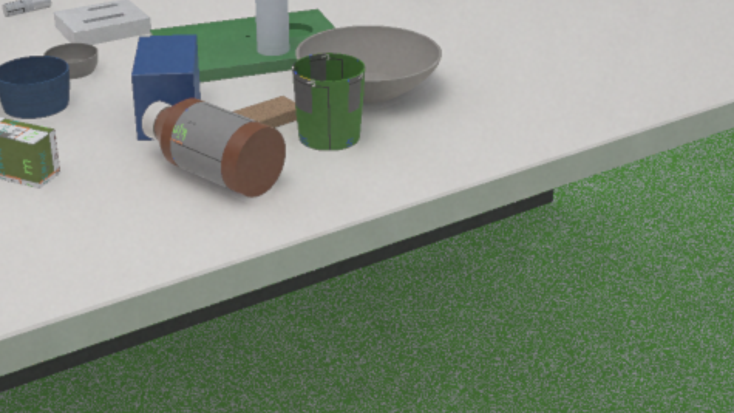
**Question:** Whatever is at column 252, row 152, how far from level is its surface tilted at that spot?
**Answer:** Approximately 90 deg.

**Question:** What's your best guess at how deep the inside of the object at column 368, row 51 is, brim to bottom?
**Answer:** Approximately 3.3 centimetres.

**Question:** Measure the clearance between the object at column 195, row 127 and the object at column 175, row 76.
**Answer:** Approximately 0.7 centimetres.

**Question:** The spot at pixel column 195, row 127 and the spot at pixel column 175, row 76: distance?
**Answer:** Approximately 8.0 centimetres.

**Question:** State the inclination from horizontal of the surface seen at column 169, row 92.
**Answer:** Approximately 90 deg.

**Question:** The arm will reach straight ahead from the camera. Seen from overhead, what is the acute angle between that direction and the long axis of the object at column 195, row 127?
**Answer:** Approximately 51 deg.

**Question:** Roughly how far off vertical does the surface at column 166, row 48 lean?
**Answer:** Approximately 90 deg.

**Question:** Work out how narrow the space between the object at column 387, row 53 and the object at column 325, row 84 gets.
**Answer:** Approximately 0.7 centimetres.

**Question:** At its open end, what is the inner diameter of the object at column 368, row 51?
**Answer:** Approximately 12.4 centimetres.

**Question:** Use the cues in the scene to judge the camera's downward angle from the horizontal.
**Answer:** Approximately 30 deg.

